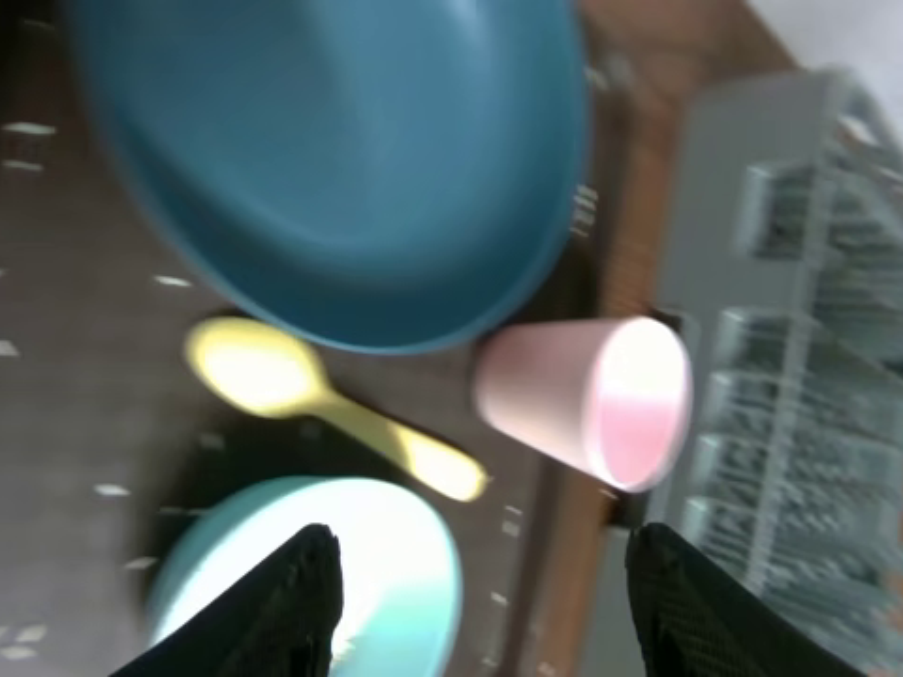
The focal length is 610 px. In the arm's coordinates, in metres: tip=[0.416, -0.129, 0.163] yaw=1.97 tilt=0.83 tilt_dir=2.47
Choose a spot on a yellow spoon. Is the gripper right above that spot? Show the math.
Yellow spoon: pixel (256, 363)
Spot straight below the gripper: (153, 399)
Offset right in the picture: about 0.034 m
Offset up in the picture: about 0.011 m
Picture right, in the arm's axes = (cos(yaw), sin(yaw)) = (cos(1.97), sin(1.97)) = (-0.389, 0.921)
Picture up, in the arm's axes = (-sin(yaw), cos(yaw)) = (-0.921, -0.389)
Move = offset right * picture right + offset up * picture up = 0.034 * (-0.389, 0.921) + 0.011 * (-0.921, -0.389) = (-0.023, 0.027) m
Goal = tip + move = (0.416, -0.129) + (-0.023, 0.027) = (0.393, -0.102) m
Length of the move = sqrt((-0.023)^2 + 0.027^2) = 0.035 m
Lined up (within 0.02 m)? 0.035 >= 0.02, so no
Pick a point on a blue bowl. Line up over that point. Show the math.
Blue bowl: pixel (348, 138)
Spot straight below the gripper: (153, 399)
Offset right in the picture: about 0.079 m
Offset up in the picture: about 0.101 m
Picture right, in the arm's axes = (cos(yaw), sin(yaw)) = (cos(1.97), sin(1.97)) = (-0.389, 0.921)
Picture up, in the arm's axes = (-sin(yaw), cos(yaw)) = (-0.921, -0.389)
Move = offset right * picture right + offset up * picture up = 0.079 * (-0.389, 0.921) + 0.101 * (-0.921, -0.389) = (-0.124, 0.033) m
Goal = tip + move = (0.416, -0.129) + (-0.124, 0.033) = (0.292, -0.096) m
Length of the move = sqrt((-0.124)^2 + 0.033^2) = 0.128 m
Lined up before the move (within 0.02 m)? 0.128 >= 0.02, so no
